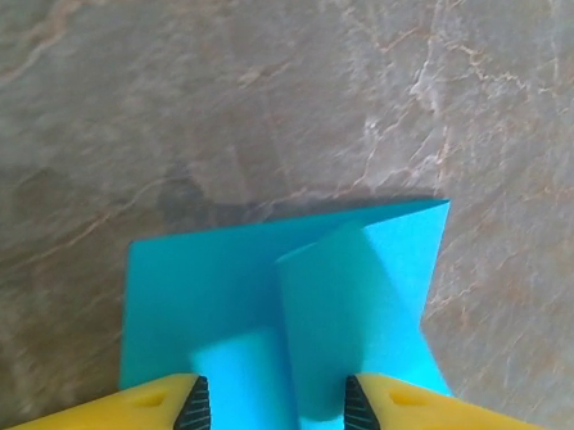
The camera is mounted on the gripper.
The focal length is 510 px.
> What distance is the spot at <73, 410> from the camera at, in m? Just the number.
0.074
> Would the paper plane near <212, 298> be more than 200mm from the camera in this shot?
No
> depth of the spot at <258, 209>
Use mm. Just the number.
92
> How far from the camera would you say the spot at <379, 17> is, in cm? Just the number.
10.0
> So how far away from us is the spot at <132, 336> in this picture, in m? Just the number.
0.080
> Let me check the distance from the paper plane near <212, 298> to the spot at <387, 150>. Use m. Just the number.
0.054
